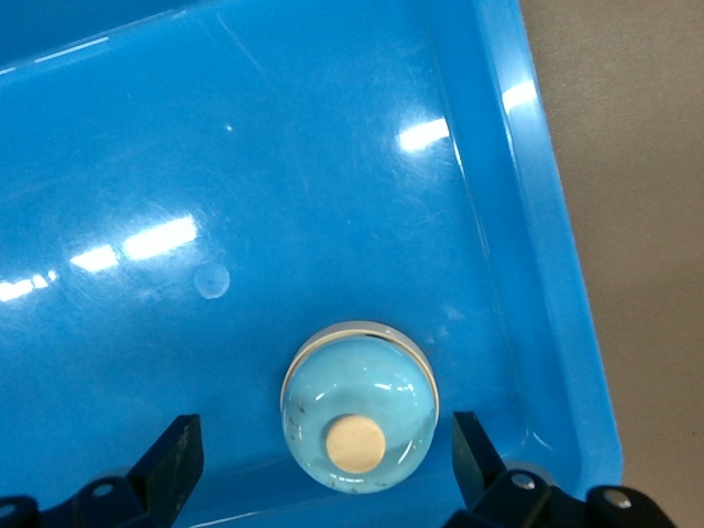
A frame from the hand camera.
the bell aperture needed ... 60 millimeters.
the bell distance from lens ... 147 millimeters.
